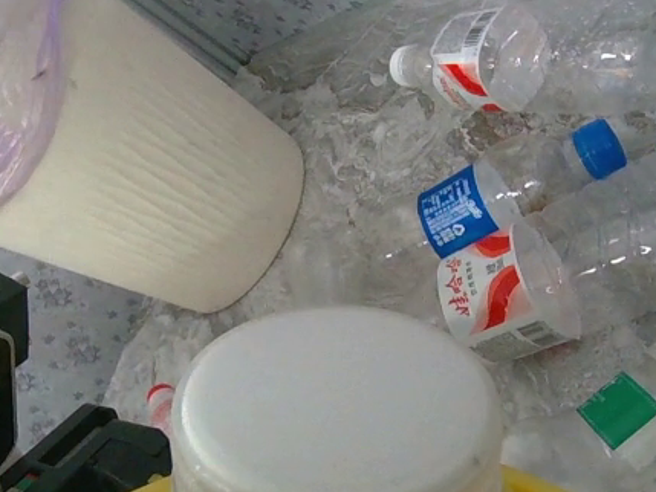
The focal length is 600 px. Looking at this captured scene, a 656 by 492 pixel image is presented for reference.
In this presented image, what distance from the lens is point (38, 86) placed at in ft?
1.328

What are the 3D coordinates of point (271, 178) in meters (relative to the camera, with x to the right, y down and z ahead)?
(-0.053, -0.063, 0.566)

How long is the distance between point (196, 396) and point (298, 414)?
13 millimetres

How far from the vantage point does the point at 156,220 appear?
49.4 centimetres

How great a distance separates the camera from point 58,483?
0.482 ft

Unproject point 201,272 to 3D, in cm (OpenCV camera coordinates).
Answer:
(-11.7, 2.5, 55.2)

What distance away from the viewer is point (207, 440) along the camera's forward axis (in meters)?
0.063

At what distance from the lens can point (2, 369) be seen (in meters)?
0.120

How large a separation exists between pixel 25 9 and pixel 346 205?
28.3cm

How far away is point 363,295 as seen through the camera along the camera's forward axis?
46.9 centimetres

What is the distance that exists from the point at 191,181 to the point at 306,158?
16.4 centimetres

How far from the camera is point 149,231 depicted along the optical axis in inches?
19.58

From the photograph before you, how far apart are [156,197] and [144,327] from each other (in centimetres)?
31.4

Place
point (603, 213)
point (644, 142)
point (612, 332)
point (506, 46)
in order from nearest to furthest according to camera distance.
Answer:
point (603, 213) → point (612, 332) → point (644, 142) → point (506, 46)

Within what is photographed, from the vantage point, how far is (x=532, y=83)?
38.9 centimetres

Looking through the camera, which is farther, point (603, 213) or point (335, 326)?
point (603, 213)

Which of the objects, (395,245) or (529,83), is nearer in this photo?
(529,83)

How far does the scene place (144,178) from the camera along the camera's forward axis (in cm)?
46.8

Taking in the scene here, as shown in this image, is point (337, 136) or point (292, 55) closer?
point (337, 136)

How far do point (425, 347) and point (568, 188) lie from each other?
290mm

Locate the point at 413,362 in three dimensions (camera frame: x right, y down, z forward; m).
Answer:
(0.011, 0.015, 0.073)

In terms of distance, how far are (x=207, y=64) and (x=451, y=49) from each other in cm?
55.2

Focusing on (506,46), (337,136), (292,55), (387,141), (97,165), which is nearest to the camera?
(506,46)
